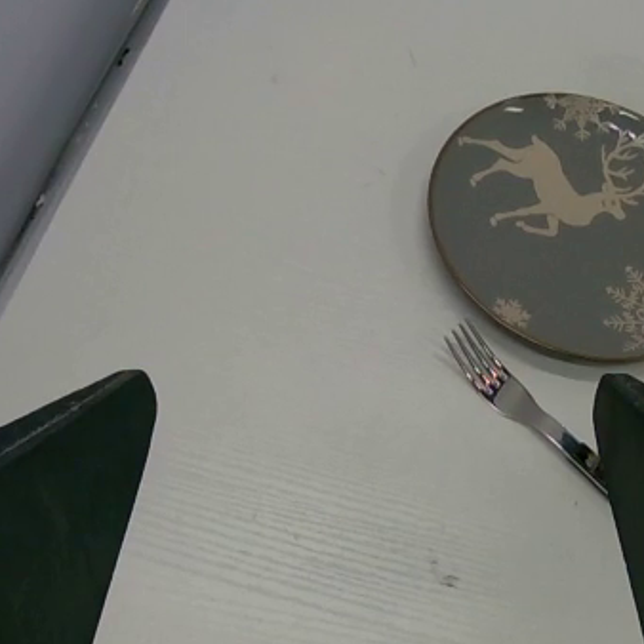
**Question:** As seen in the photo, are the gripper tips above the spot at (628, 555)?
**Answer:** Yes.

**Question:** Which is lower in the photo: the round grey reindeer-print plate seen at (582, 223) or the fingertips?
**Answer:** The fingertips.

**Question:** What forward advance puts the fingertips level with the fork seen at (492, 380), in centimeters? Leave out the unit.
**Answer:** 16.6

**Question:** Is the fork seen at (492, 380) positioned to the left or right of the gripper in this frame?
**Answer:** right

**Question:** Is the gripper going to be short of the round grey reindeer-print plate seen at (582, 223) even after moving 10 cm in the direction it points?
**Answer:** Yes.

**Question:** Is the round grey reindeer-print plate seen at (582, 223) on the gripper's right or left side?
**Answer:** right

